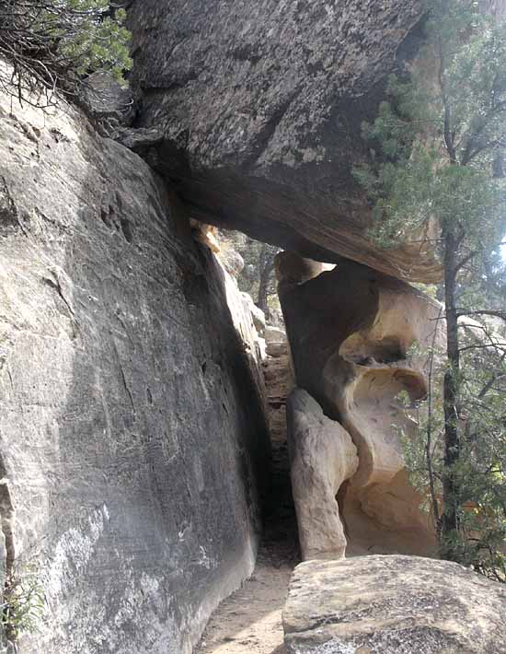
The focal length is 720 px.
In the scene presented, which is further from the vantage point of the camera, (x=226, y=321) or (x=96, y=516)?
(x=226, y=321)

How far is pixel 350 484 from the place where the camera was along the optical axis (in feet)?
30.2

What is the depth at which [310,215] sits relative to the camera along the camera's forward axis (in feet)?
24.7

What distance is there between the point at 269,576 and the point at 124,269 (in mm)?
3676

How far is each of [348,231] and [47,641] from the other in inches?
197

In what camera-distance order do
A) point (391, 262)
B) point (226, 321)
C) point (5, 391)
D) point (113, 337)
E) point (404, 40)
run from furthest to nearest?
point (226, 321), point (391, 262), point (404, 40), point (113, 337), point (5, 391)

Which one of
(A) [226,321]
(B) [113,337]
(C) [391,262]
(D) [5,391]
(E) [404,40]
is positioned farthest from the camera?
(A) [226,321]

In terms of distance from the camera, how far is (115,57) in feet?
17.5

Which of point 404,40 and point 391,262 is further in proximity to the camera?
point 391,262

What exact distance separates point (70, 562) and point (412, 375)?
6105 millimetres

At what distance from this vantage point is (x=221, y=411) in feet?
25.4

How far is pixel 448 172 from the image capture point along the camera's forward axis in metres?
5.98

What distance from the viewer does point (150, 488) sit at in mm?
5414

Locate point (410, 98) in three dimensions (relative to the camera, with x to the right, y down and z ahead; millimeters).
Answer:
(1386, -2008, 6324)

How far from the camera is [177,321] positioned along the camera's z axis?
693 cm

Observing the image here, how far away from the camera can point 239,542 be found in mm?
7297

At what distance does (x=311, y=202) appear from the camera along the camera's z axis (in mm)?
7219

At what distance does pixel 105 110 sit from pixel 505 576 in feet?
19.1

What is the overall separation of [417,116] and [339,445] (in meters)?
3.89

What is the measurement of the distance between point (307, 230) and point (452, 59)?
96.3 inches

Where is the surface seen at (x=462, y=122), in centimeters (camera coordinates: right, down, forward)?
(186, -181, 640)

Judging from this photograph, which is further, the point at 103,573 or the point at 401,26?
the point at 401,26

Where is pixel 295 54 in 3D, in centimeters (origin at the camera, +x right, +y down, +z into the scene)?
(42, -267, 709)
